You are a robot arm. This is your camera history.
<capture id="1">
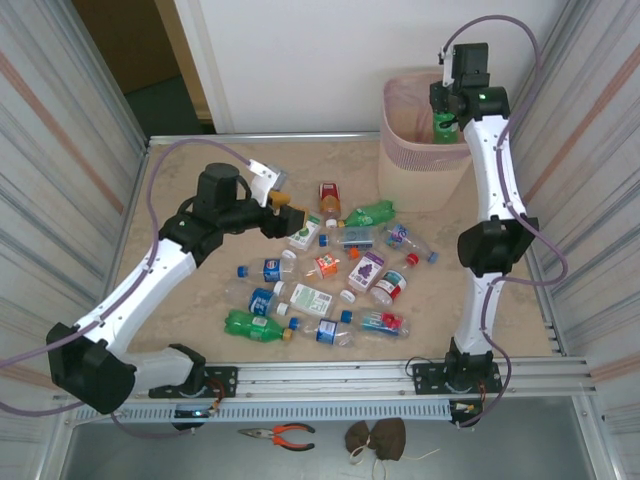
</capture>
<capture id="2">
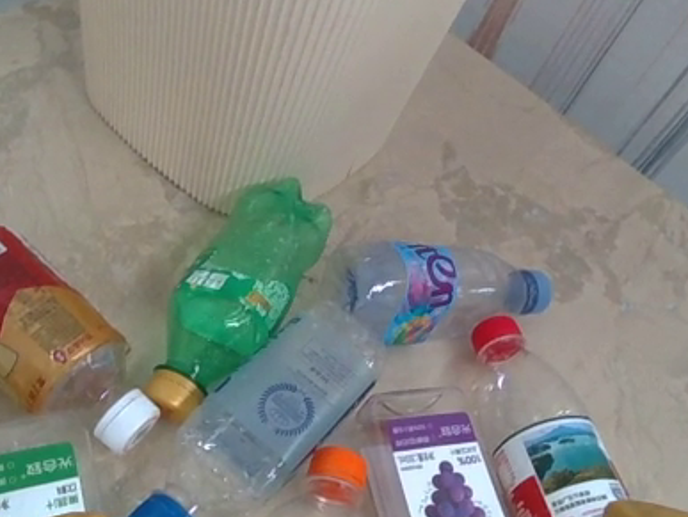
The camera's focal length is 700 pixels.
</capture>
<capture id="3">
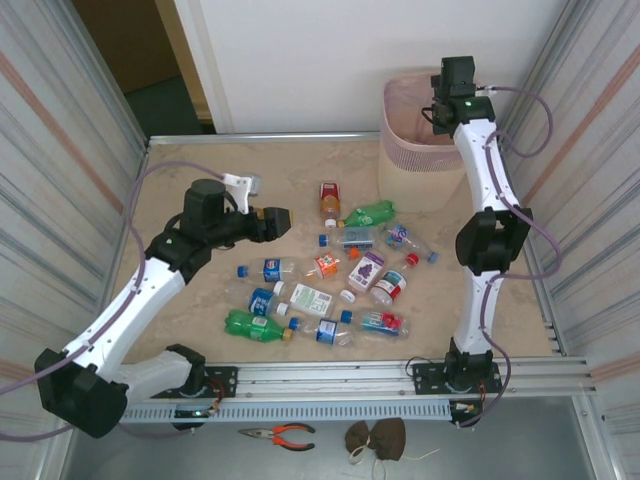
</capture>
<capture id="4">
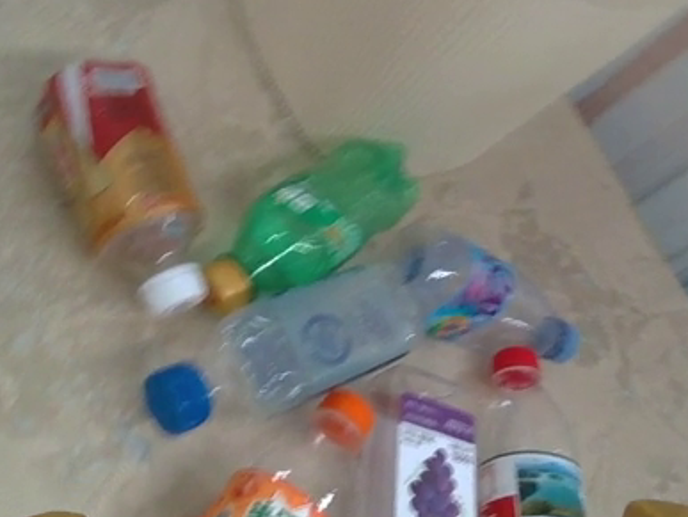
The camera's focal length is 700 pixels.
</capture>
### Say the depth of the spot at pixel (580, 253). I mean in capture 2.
57.2 cm.

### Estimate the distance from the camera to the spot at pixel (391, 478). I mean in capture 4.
36.0 cm.

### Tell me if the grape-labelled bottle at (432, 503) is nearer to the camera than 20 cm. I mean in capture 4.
No.

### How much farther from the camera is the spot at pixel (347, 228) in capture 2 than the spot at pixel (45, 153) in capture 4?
12.8 cm.

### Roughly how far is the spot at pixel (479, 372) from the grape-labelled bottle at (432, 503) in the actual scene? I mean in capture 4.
13.3 cm.

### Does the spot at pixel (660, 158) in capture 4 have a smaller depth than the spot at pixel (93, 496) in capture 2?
No.

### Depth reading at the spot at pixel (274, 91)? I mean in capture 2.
38.6 cm.

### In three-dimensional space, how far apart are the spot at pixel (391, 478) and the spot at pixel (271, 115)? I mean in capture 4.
26.3 cm.

